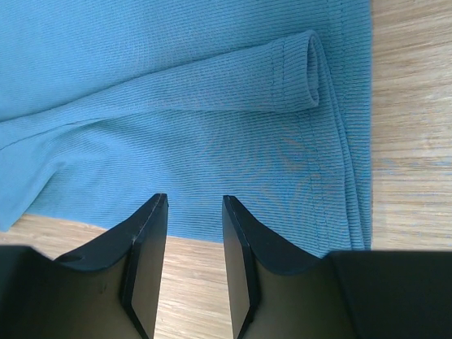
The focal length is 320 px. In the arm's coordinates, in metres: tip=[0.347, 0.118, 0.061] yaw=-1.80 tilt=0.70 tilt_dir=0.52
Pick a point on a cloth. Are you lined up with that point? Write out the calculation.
Cloth: pixel (98, 88)
Going straight down, the gripper lands at: (232, 167)
Gap right in the image: about -0.099 m
Gap up in the image: about 0.037 m
Image right, in the arm's axes = (cos(yaw), sin(yaw)) = (cos(-1.80), sin(-1.80)) = (-0.227, -0.974)
Image up, in the arm's axes = (-sin(yaw), cos(yaw)) = (0.974, -0.227)
Move = gap right * image right + gap up * image up = -0.099 * (-0.227, -0.974) + 0.037 * (0.974, -0.227) = (0.059, 0.088) m
Target = tip + move = (0.347, 0.118) + (0.059, 0.088) = (0.406, 0.206) m
Length of the move = sqrt(0.059^2 + 0.088^2) = 0.106 m
Lined up (within 0.02 m)? 0.106 >= 0.02, so no
